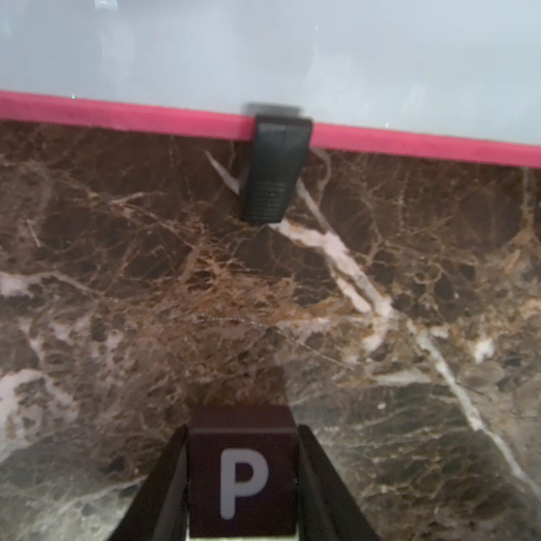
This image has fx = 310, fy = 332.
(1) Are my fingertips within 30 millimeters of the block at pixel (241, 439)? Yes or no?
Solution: yes
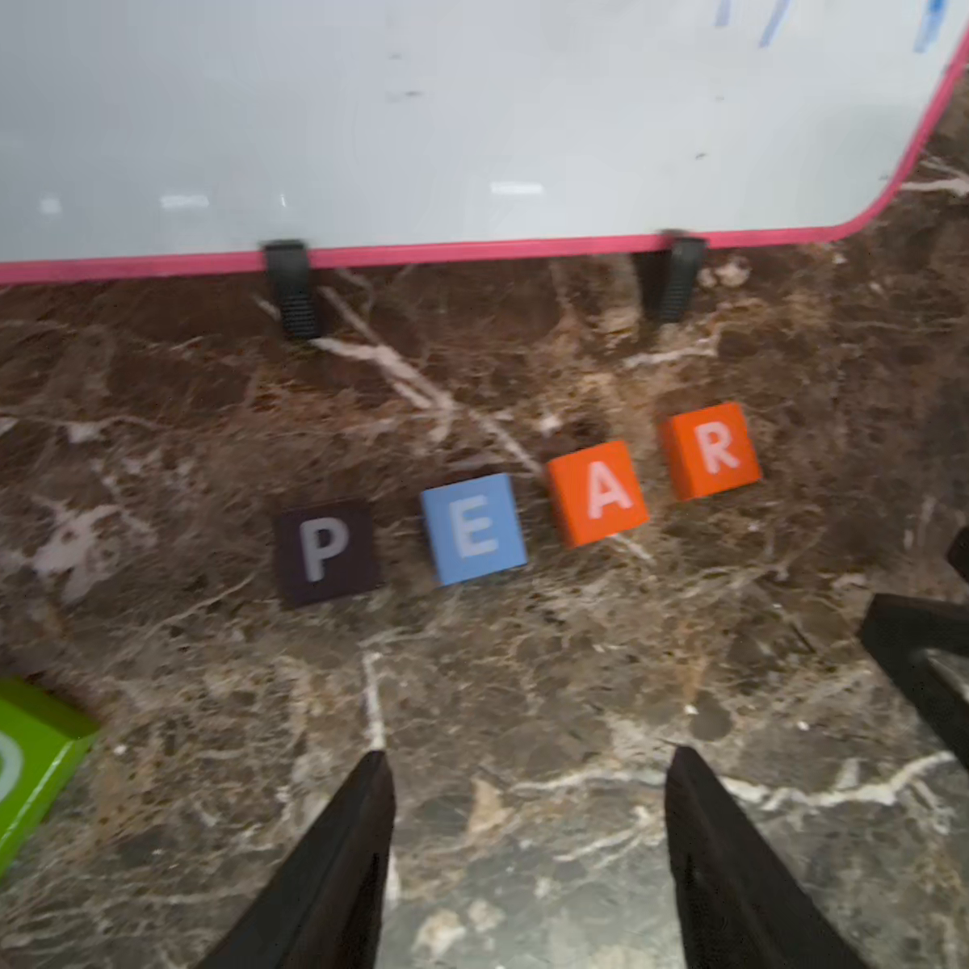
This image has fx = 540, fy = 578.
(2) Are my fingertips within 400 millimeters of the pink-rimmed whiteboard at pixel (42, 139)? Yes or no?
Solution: yes
